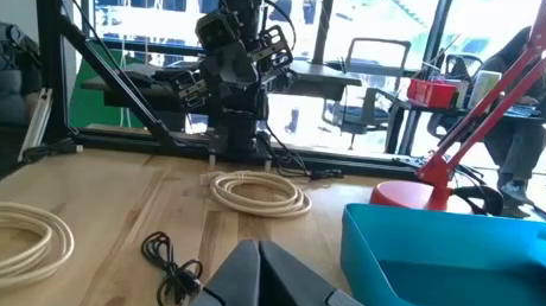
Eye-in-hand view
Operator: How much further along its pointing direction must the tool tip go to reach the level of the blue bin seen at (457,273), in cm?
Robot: The blue bin seen at (457,273) is 29.4 cm ahead.
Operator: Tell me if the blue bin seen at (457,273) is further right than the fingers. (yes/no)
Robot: yes
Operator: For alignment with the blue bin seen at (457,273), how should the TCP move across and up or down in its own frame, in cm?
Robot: The in-plane displacement from the gripper axis to the blue bin seen at (457,273) amounts to 26.4 cm to the right and 19.8 cm down.
